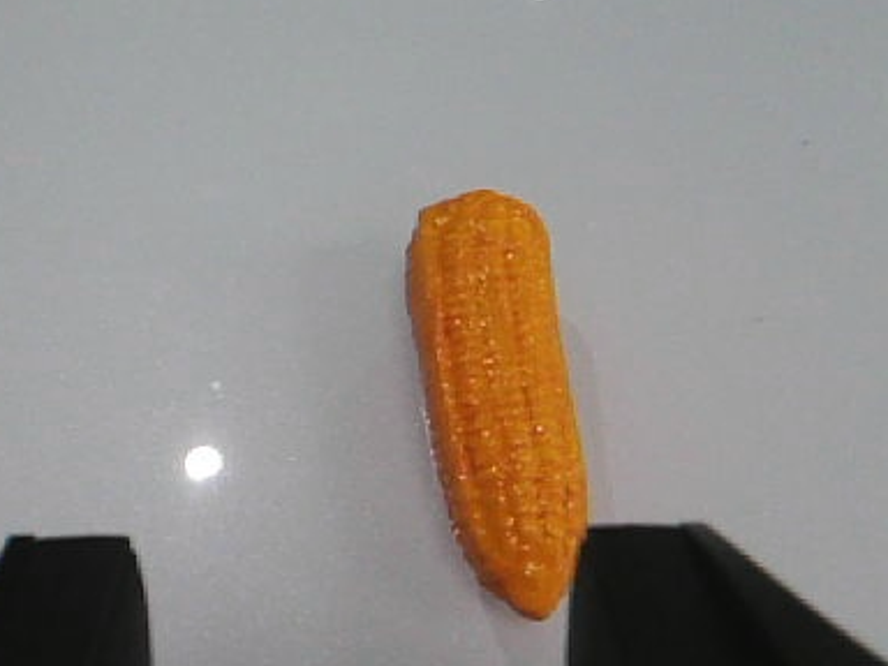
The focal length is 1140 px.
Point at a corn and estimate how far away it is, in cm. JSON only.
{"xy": [484, 311], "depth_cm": 32.9}
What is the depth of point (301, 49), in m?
0.48
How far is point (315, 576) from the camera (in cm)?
32.8
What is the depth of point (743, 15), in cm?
46.0
